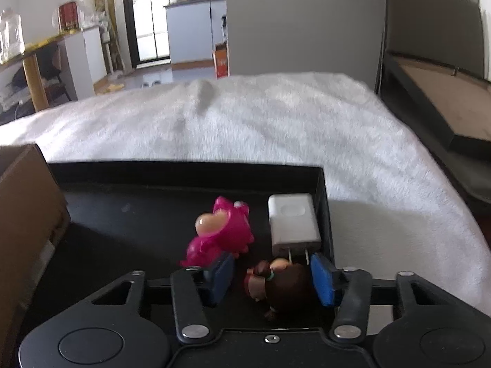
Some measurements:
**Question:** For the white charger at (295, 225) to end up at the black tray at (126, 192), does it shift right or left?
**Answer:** left

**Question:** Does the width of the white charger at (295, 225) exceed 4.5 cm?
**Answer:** no

